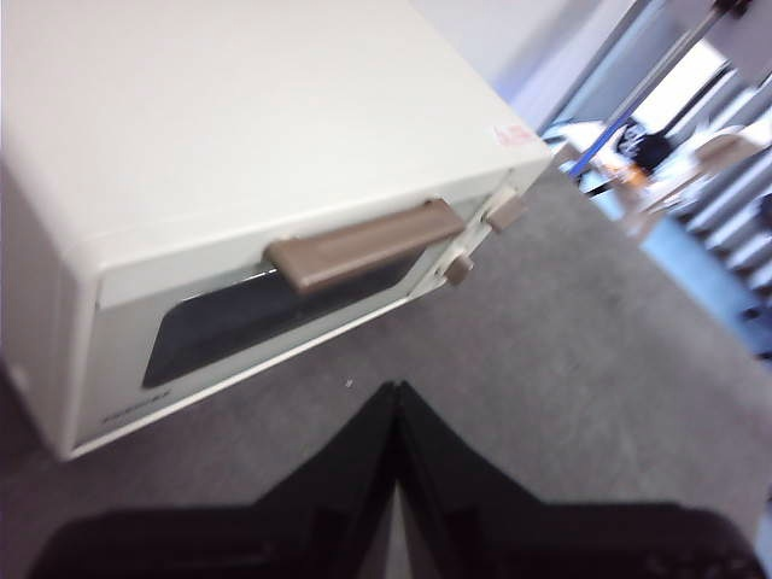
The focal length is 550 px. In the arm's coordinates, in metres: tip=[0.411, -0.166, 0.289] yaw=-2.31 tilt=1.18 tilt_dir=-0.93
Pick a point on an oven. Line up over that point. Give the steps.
Oven: pixel (240, 180)
Going straight down, the gripper lands: below the image
Gap right in the image: about -0.050 m
Gap up in the image: about 0.144 m
Image right, in the arm's axes = (cos(yaw), sin(yaw)) = (cos(-2.31), sin(-2.31)) = (-0.674, -0.739)
Image up, in the arm's axes = (-sin(yaw), cos(yaw)) = (0.739, -0.674)
Move = gap right * image right + gap up * image up = -0.050 * (-0.674, -0.739) + 0.144 * (0.739, -0.674) = (0.140, -0.060) m
Goal = tip + move = (0.411, -0.166) + (0.140, -0.060) = (0.551, -0.226) m
Length of the move = sqrt(0.140^2 + (-0.060)^2) = 0.152 m
Already lined up (within 0.02 m)? 0.152 >= 0.02, so no
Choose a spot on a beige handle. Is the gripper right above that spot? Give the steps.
Beige handle: pixel (361, 245)
Going straight down, the gripper lands: below the image
Gap right in the image: about 0.015 m
Gap up in the image: about 0.147 m
Image right, in the arm's axes = (cos(yaw), sin(yaw)) = (cos(-2.31), sin(-2.31)) = (-0.674, -0.739)
Image up, in the arm's axes = (-sin(yaw), cos(yaw)) = (0.739, -0.674)
Move = gap right * image right + gap up * image up = 0.015 * (-0.674, -0.739) + 0.147 * (0.739, -0.674) = (0.099, -0.110) m
Goal = tip + move = (0.411, -0.166) + (0.099, -0.110) = (0.510, -0.276) m
Length of the move = sqrt(0.099^2 + (-0.110)^2) = 0.148 m
Lined up (within 0.02 m)? 0.148 >= 0.02, so no
